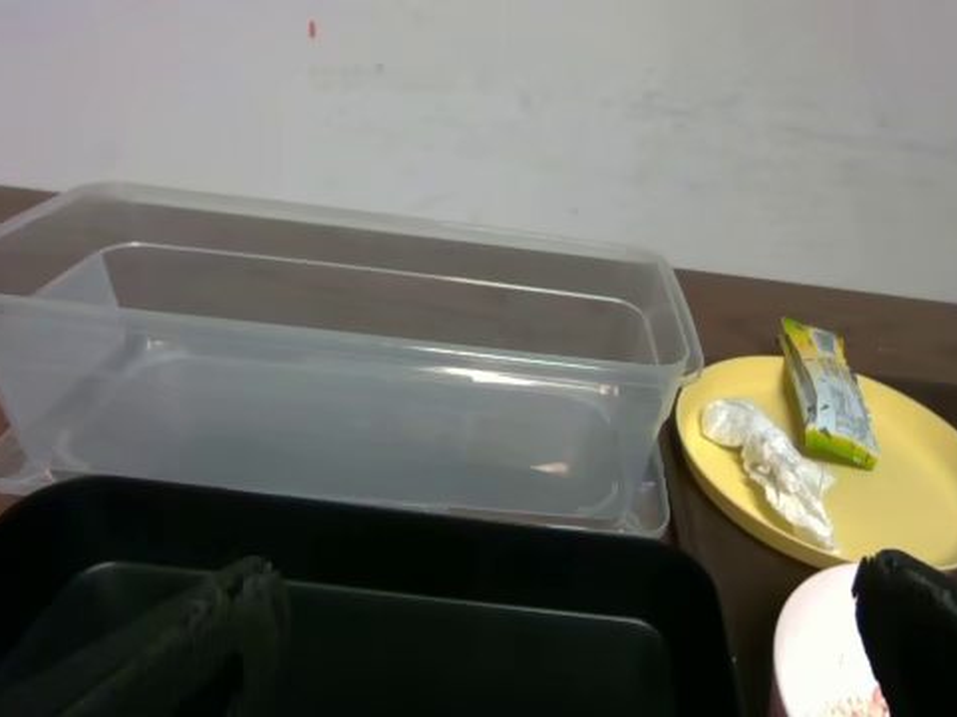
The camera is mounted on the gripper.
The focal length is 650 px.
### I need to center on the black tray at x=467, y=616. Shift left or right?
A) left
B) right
A

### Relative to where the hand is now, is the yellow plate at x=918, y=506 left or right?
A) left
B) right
B

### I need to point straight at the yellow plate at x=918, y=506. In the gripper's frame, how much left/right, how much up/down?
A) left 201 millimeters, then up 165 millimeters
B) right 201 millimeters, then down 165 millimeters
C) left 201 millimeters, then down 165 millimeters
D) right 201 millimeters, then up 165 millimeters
B

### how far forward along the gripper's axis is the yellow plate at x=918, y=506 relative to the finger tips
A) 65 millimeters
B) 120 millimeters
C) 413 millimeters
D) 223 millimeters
D

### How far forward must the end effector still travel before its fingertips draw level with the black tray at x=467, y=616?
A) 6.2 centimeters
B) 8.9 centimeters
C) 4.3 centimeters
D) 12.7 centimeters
D

